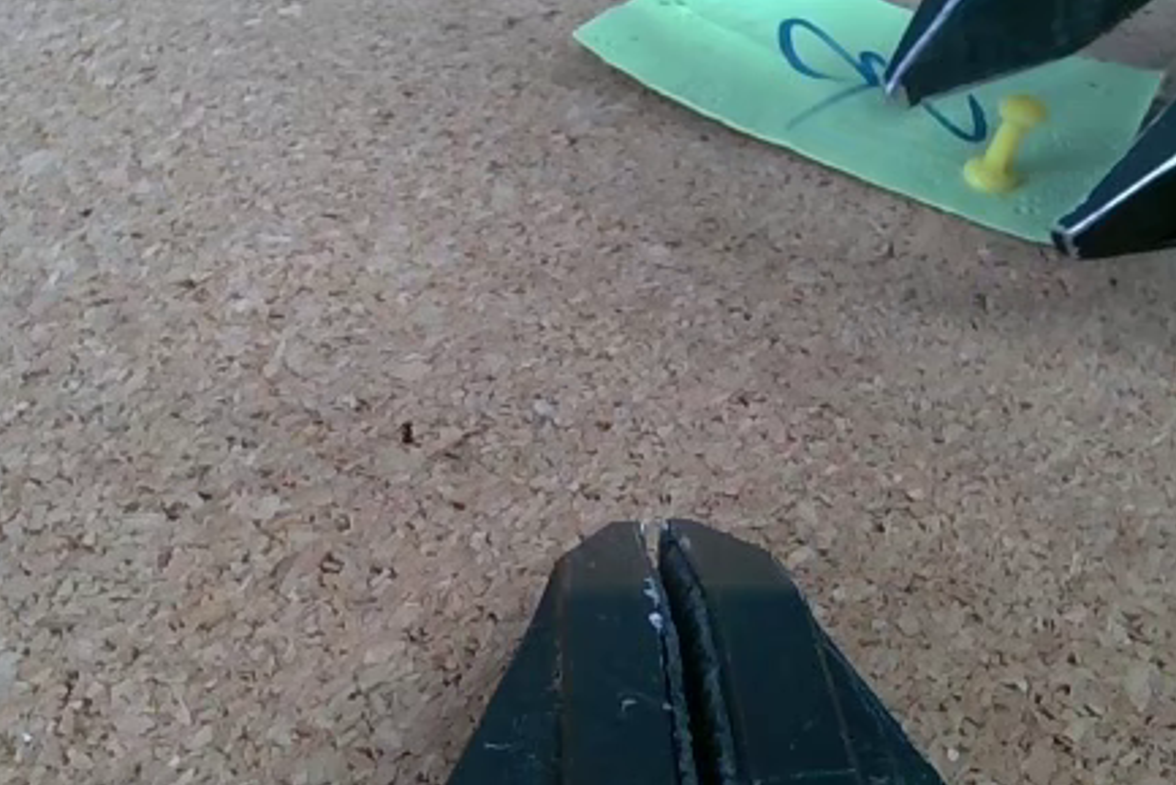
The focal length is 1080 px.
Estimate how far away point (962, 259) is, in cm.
14.7
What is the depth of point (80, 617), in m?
0.105
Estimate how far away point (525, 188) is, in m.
0.152
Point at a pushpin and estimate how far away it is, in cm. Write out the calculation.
Location: (1003, 139)
Endpoints: (982, 190), (1037, 100)
Apparent span = √((1037 − 982)² + (190 − 100)²) = 105 px
Real span ≈ 1.5 cm
Depth = focal length × real span / apparent span = 1080 × 1.5 / 105 = 15.4 cm
